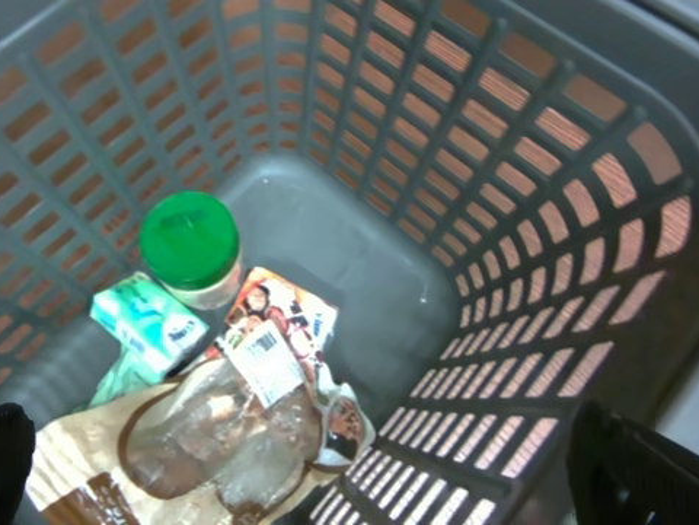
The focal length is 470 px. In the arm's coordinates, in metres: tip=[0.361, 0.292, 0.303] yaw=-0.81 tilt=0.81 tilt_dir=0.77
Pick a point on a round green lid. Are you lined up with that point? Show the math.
Round green lid: at (190, 238)
Where the gripper would land, going straight down: (281, 436)
Gap right in the picture ≈ -0.064 m
Gap up in the picture ≈ 0.126 m
Picture right, in the arm's axes = (cos(yaw), sin(yaw)) = (cos(-0.81), sin(-0.81)) = (0.689, -0.724)
Picture up, in the arm's axes = (-sin(yaw), cos(yaw)) = (0.724, 0.689)
Move = gap right × picture right + gap up × picture up = -0.064 × (0.689, -0.724) + 0.126 × (0.724, 0.689) = (0.047, 0.133) m
Goal = tip + move = (0.361, 0.292) + (0.047, 0.133) = (0.408, 0.425) m
Distance to move = √(0.047² + 0.133²) = 0.141 m
Lined up (within 0.02 m)? 0.141 ≥ 0.02, so no
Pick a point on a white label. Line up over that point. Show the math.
White label: at (261, 358)
Where the gripper would land, going straight down: (281, 436)
Gap right in the picture ≈ -0.015 m
Gap up in the picture ≈ 0.051 m
Picture right, in the arm's axes = (cos(yaw), sin(yaw)) = (cos(-0.81), sin(-0.81)) = (0.689, -0.724)
Picture up, in the arm's axes = (-sin(yaw), cos(yaw)) = (0.724, 0.689)
Move = gap right × picture right + gap up × picture up = -0.015 × (0.689, -0.724) + 0.051 × (0.724, 0.689) = (0.027, 0.046) m
Goal = tip + move = (0.361, 0.292) + (0.027, 0.046) = (0.388, 0.338) m
Distance to move = √(0.027² + 0.046²) = 0.053 m
Lined up before the move (within 0.02 m)? 0.053 ≥ 0.02, so no
